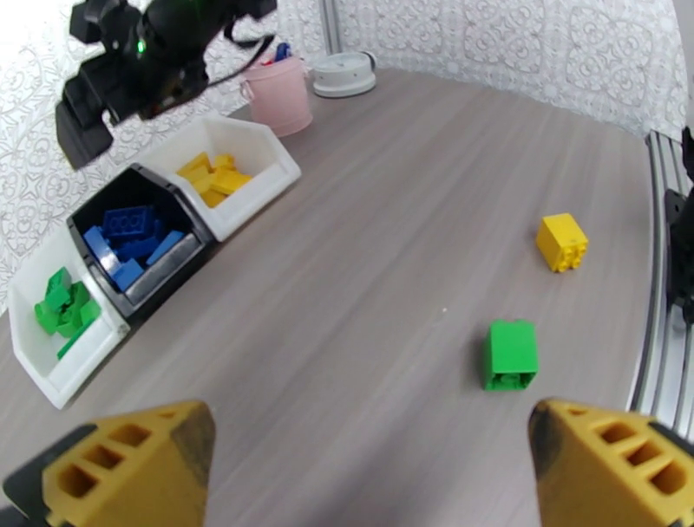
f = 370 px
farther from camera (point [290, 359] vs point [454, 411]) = point [290, 359]
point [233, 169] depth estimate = 427 mm
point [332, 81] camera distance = 572 mm
